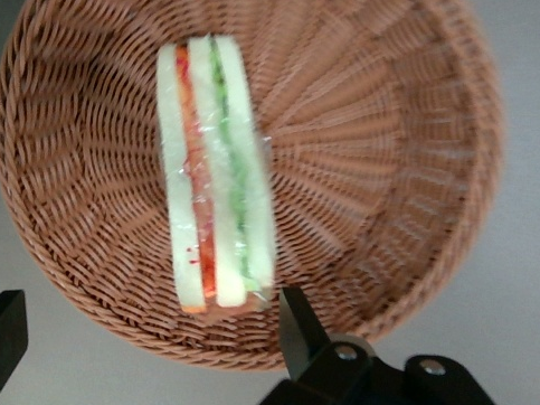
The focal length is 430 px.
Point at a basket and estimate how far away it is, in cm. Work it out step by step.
Position in the image: (378, 100)
Endpoints: (4, 198), (488, 53)
Size in pixels = sqrt((488 - 4)^2 + (198 - 53)^2) = 505 px
True size: about 28.7 cm
Distance = focal length * true size / size in pixels = 430 * 28.7 / 505 = 24.4 cm
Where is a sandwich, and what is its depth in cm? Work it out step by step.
Position in the image: (218, 179)
Endpoints: (200, 36), (231, 309)
Size in pixels = sqrt((231 - 200)^2 + (309 - 36)^2) = 275 px
True size: about 14.5 cm
Distance = focal length * true size / size in pixels = 430 * 14.5 / 275 = 22.7 cm
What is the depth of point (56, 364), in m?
0.379
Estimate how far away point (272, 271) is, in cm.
20.0
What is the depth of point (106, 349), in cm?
36.8
